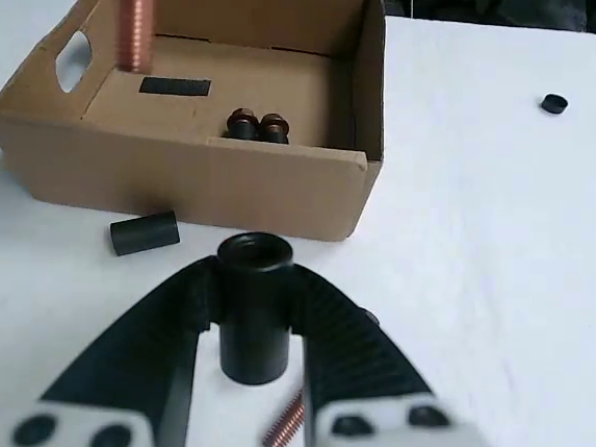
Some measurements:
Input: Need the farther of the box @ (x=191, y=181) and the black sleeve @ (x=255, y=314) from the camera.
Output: The box.
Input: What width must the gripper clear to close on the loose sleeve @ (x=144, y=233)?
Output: 18 mm.
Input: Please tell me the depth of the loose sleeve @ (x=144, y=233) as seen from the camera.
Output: 243 mm.
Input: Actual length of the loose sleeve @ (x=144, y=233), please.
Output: 33 mm.
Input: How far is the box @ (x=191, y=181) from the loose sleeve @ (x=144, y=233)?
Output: 38 mm.
